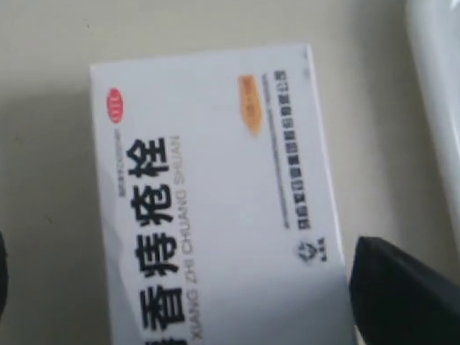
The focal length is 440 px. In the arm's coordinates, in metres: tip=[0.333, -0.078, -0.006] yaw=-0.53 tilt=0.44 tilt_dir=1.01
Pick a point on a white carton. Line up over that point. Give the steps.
White carton: at (218, 222)
Where the gripper would land: (186, 265)
Gap right in the image ≈ 0.006 m
Gap up in the image ≈ 0.014 m
Image right, in the arm's axes = (cos(yaw), sin(yaw)) = (cos(-0.53), sin(-0.53)) = (0.863, -0.506)
Image up, in the arm's axes = (-sin(yaw), cos(yaw)) = (0.506, 0.863)
Move = gap right × image right + gap up × image up = 0.006 × (0.863, -0.506) + 0.014 × (0.506, 0.863) = (0.012, 0.009) m
New position = tip + move = (0.333, -0.078) + (0.012, 0.009) = (0.345, -0.069) m
Length of the move = √(0.012² + 0.009²) = 0.015 m
Lined up to begin with (within 0.02 m)? 0.015 < 0.02, so yes
